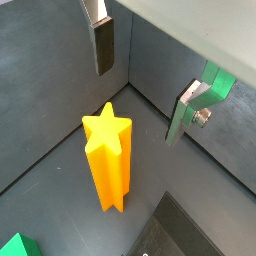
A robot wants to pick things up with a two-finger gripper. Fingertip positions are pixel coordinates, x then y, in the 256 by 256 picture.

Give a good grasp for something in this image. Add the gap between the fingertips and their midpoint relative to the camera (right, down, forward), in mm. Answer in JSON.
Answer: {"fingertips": [[79, 156], [140, 143]], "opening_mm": 73, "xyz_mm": [-17, 18, 186]}

